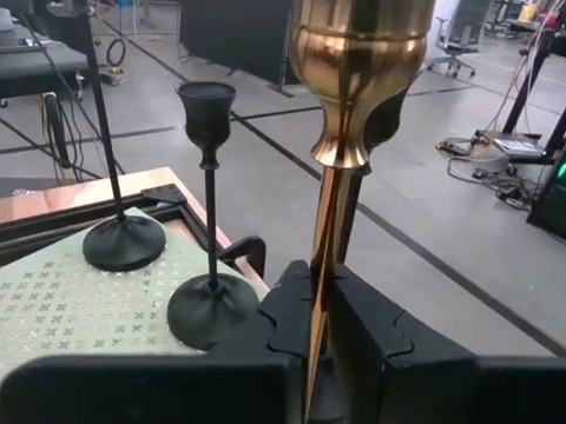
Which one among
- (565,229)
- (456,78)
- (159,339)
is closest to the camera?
(159,339)

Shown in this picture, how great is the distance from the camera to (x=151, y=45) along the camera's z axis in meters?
5.001

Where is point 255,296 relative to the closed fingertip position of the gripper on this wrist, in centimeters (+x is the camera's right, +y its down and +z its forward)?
(-3.2, 4.6, 18.5)

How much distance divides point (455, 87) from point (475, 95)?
33.7 centimetres

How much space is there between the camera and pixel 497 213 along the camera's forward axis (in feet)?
8.033

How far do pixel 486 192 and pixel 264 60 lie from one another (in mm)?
2445

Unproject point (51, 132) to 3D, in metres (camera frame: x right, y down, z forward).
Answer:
(-0.750, -0.257, 1.227)

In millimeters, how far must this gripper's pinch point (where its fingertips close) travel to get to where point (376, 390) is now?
47

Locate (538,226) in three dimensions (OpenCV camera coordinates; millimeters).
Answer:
(1589, 92, 2367)

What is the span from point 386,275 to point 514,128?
95.24 inches

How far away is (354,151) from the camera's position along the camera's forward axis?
0.089 meters

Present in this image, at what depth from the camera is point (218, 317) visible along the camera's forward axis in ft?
0.880

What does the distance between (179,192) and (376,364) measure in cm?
63.4

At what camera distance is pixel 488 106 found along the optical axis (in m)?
4.307

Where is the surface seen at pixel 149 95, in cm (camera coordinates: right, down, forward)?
(-122.7, -106.4, 349.2)

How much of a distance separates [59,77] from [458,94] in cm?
475.0

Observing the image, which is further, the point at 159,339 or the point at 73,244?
the point at 73,244

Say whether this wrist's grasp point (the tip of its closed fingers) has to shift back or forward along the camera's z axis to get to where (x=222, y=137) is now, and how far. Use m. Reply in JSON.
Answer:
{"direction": "forward", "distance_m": 0.096}

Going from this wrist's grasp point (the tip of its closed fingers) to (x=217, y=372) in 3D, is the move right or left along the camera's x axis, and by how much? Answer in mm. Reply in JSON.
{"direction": "left", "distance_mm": 16}

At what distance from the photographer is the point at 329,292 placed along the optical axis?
0.312 feet

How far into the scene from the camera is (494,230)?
7.516 ft

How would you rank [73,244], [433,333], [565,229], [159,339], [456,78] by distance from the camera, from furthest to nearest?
[456,78]
[565,229]
[73,244]
[159,339]
[433,333]

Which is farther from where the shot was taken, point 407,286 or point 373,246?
point 373,246

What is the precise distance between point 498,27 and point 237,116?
15.867ft

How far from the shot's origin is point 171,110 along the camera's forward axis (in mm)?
3258

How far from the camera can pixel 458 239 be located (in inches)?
85.44
